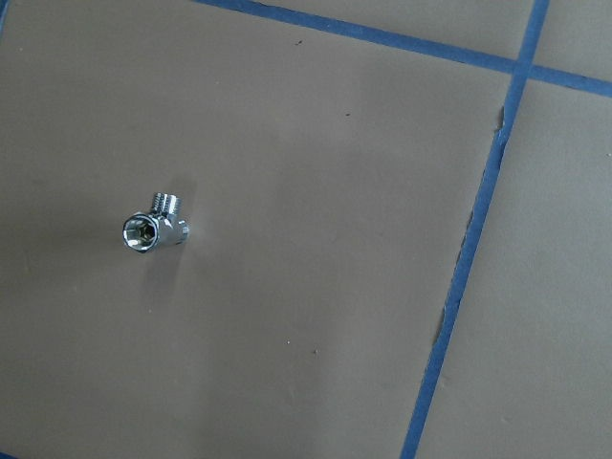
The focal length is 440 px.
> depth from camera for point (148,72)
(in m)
It's about 0.339 m away.
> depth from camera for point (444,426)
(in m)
It's about 0.316 m away.
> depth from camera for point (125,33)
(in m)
It's about 0.340 m away.
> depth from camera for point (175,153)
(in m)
It's about 0.337 m away.
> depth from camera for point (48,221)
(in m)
It's about 0.350 m away.
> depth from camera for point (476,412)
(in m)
It's about 0.313 m away.
